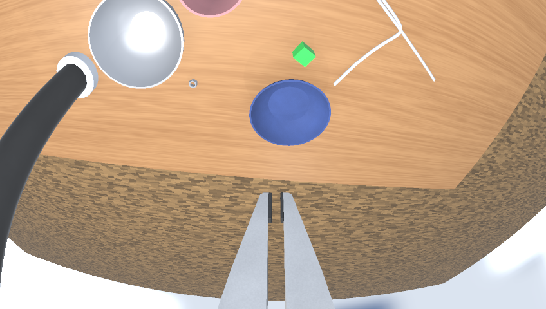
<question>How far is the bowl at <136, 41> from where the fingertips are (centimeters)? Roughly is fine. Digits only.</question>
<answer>36</answer>
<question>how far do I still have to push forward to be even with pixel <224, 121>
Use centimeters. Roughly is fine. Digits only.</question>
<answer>29</answer>
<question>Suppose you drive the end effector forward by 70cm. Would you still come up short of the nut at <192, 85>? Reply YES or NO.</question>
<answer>NO</answer>
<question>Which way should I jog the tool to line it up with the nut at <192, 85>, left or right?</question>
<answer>left</answer>
